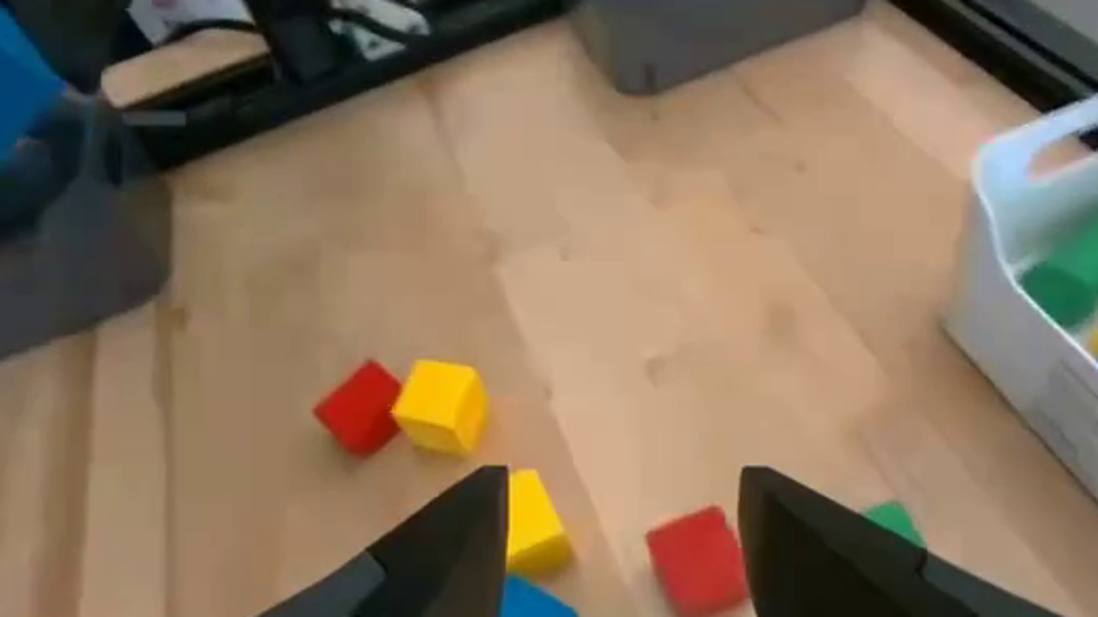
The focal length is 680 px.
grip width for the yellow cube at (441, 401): 3.8 centimetres
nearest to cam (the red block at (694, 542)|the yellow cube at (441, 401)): the red block
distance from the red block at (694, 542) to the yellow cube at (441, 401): 12.3 centimetres
